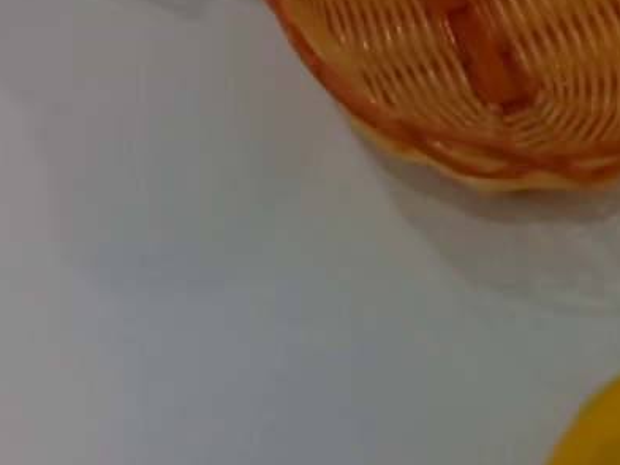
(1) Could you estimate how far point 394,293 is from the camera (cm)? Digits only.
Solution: 25.0
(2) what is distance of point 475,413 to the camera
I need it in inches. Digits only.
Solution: 9.1
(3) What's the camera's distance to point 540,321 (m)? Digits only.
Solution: 0.241
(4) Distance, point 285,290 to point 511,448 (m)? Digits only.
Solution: 0.072
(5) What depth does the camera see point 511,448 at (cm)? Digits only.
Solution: 22.4
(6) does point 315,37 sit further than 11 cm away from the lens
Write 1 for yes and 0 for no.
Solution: 1
